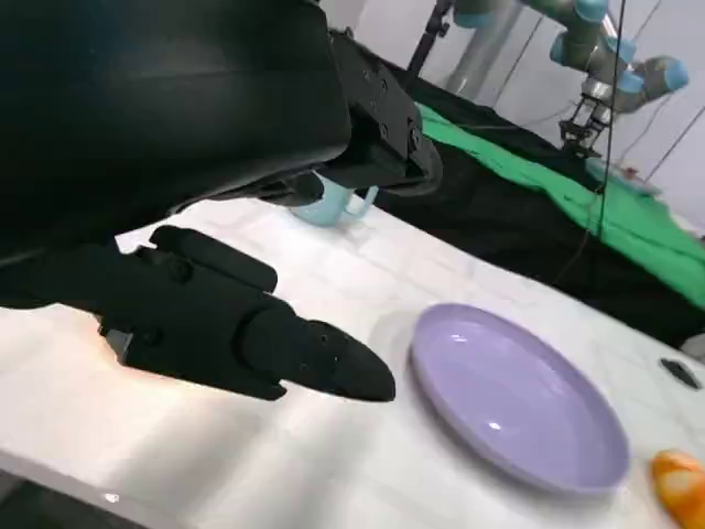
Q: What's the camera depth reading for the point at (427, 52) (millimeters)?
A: 792 millimeters.
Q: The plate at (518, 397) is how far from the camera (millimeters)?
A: 386 millimeters.
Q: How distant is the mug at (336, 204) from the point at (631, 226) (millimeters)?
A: 681 millimeters.
